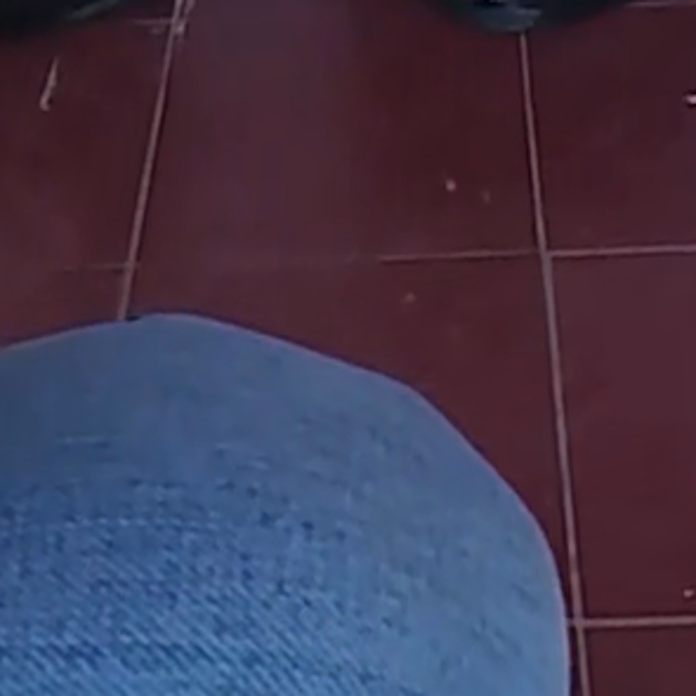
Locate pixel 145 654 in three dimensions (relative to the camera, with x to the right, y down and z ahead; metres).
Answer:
(-0.021, 0.031, 0.152)

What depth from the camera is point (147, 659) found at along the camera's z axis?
152mm

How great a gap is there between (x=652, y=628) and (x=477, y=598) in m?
0.411

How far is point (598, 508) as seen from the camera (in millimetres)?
594

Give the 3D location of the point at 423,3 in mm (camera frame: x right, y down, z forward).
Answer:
(44, -203, 841)

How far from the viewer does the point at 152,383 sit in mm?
181

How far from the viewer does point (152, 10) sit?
842 mm

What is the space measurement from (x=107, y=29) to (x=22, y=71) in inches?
2.45

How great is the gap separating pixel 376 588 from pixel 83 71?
731mm

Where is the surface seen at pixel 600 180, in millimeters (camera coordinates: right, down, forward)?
(128, -85, 724)

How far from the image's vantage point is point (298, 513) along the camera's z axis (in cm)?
16.2

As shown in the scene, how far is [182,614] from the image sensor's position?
0.505 feet

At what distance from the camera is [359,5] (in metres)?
0.862

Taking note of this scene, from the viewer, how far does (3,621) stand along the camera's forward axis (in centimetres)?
15.6

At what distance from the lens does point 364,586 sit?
0.160 m

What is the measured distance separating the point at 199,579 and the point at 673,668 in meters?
0.433

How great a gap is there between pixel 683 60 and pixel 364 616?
26.79 inches

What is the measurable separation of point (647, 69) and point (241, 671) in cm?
68.0
